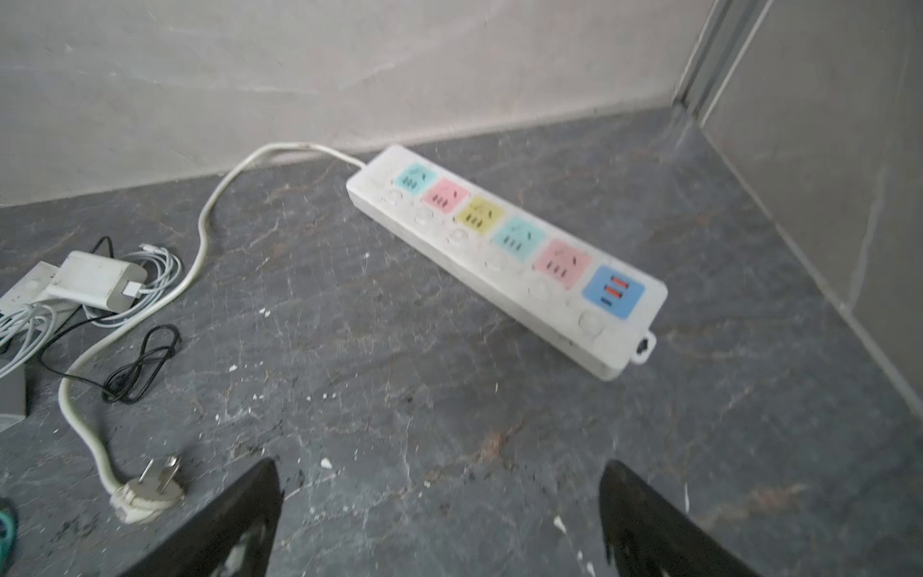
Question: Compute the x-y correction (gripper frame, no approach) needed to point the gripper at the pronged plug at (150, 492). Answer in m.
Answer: It's 0.206 metres to the left and 0.131 metres down.

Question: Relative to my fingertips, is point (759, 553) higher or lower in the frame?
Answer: In the frame, point (759, 553) appears lower than the fingertips.

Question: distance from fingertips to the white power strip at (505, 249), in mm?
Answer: About 205 millimetres straight-line.

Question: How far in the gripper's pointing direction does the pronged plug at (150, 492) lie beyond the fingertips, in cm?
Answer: Around 7.8 centimetres forward.

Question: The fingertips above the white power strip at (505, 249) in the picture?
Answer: No.

